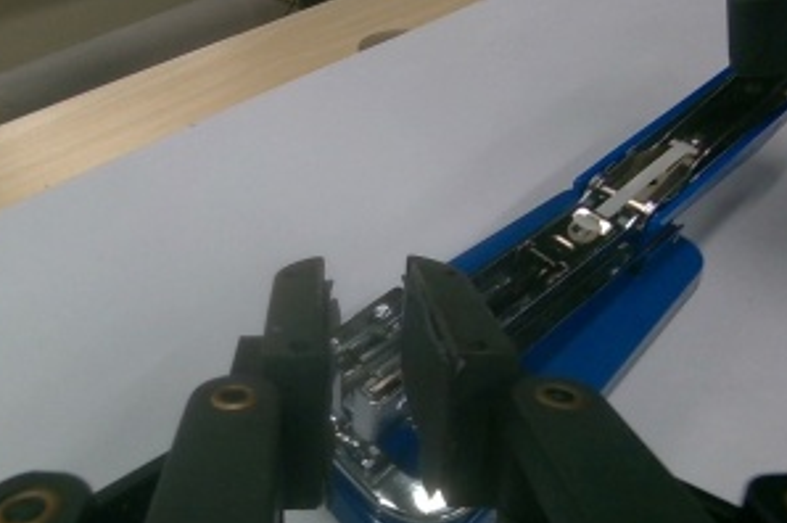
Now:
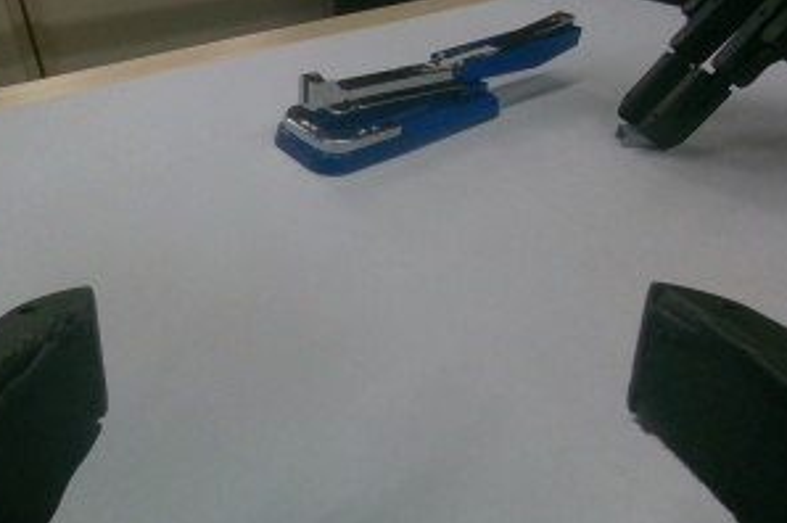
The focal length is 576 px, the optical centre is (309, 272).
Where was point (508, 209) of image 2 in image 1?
out of view
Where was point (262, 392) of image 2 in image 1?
out of view
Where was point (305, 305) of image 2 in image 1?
out of view
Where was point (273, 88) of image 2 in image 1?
[244, 229]
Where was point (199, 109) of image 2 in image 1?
[101, 313]
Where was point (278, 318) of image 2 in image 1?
out of view
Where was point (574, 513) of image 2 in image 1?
out of view
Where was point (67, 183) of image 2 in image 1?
out of view
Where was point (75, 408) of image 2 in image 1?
on the gripper
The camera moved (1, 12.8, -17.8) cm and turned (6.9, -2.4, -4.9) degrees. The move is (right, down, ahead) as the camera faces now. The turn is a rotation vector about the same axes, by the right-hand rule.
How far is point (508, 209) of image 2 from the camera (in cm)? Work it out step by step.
Match in image 1: out of view, so can't triangulate
Depth by eye ≈ 26.6 cm
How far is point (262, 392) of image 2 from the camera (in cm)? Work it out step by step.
Match in image 1: out of view, so can't triangulate
Depth by eye ≈ 18.3 cm
